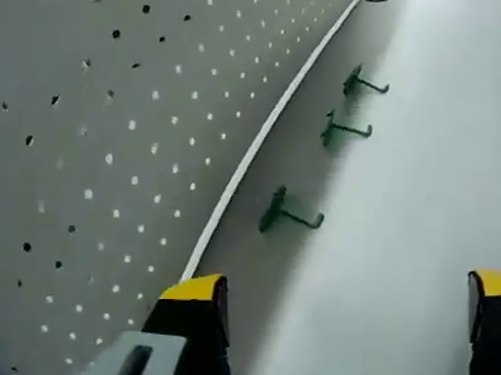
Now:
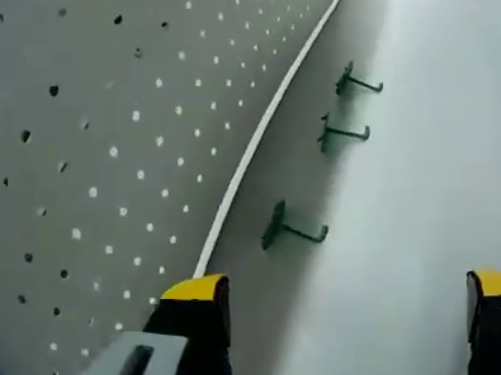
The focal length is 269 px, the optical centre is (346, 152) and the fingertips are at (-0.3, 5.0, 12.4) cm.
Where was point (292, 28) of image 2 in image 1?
[306, 30]
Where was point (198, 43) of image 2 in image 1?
[198, 55]
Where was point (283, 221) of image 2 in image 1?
[282, 207]
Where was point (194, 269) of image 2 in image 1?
[186, 264]
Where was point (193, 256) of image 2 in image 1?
[184, 256]
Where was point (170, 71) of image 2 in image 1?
[167, 83]
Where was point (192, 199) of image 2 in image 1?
[184, 205]
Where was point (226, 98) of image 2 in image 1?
[223, 109]
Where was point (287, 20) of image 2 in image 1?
[301, 23]
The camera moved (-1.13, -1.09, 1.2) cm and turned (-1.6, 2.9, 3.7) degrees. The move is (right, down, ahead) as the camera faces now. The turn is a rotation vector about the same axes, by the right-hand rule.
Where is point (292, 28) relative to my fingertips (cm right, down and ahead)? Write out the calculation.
In image 1: (306, 30)
Lens distortion: too large to triangulate
Depth by eye ~ 29.1 cm
Right of the camera ~ -6.4 cm
Down from the camera ~ -14.8 cm
From the fingertips = (right, down, depth) - fingertips = (-6.4, -14.8, 29.1) - (-0.3, 5.0, 12.4) = (-6.1, -19.8, 16.7) cm
Between the fingers? no
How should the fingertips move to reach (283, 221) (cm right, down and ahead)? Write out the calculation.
In image 1: (282, 207)
Lens distortion: small
Without the rotation = (282, 207) rotated by (1.6, -2.9, -3.7) degrees = (271, 204)
Parallax in y = 204 - 221 = -17 px
Pixels from centre = 204 - 152 = 52 px
Depth = (focal length * move down - pixels from centre * move ahead) / parallax = (269 * (-1.09) - 52 * 1.2) / (-17) = (-293.21 - 62.4) / (-17) = -355.61 / (-17) = 20.9 cm
Right of the camera ~ -5.1 cm
Down from the camera ~ 5.6 cm
From the fingertips = (right, down, depth) - fingertips = (-5.1, 5.6, 20.9) - (-0.3, 5.0, 12.4) = (-4.8, 0.6, 8.5) cm
Between the fingers? no
